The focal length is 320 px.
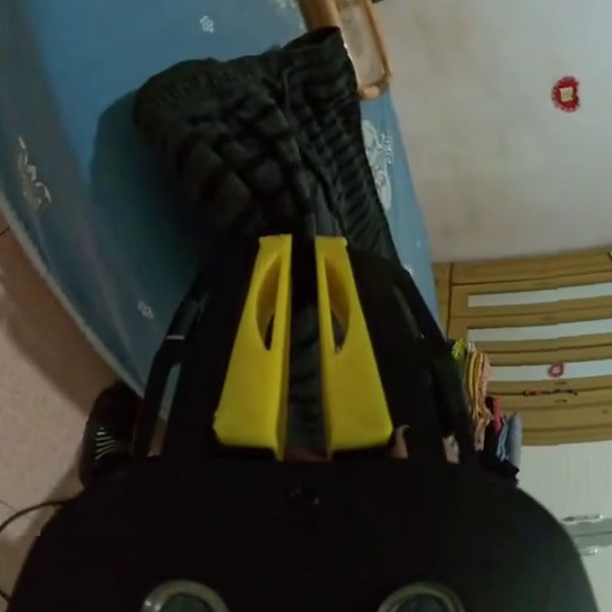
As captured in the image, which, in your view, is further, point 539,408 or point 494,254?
point 494,254

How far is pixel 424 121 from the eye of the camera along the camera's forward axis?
94.64 inches

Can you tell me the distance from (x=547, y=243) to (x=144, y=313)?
3.64 meters

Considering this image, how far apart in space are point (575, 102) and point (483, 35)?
0.94 m

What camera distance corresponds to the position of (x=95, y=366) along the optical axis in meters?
0.85

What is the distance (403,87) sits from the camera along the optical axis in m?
2.24

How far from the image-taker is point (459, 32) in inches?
67.99

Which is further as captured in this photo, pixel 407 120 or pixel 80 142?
pixel 407 120

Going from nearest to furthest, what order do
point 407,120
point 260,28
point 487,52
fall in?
point 260,28 < point 487,52 < point 407,120

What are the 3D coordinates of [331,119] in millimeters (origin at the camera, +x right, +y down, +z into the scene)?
(53, -367, 573)

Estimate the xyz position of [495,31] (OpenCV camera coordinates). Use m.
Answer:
(1.472, -1.982, 1.603)

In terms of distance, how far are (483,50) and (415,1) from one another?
0.66 meters

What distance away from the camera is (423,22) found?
5.803 ft

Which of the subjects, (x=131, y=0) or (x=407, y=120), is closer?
(x=131, y=0)

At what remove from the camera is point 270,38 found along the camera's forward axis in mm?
469

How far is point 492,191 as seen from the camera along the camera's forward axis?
263.7cm

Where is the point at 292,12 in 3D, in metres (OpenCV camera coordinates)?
(-0.028, -0.634, 0.518)

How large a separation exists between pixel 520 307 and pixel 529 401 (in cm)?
92.5

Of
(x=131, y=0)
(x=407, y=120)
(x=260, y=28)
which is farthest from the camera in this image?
(x=407, y=120)

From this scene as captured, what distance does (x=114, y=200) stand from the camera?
295mm

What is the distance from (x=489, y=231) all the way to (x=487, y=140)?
1.00 meters

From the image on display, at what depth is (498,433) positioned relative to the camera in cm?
162.4

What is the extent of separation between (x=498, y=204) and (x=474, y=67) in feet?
4.35
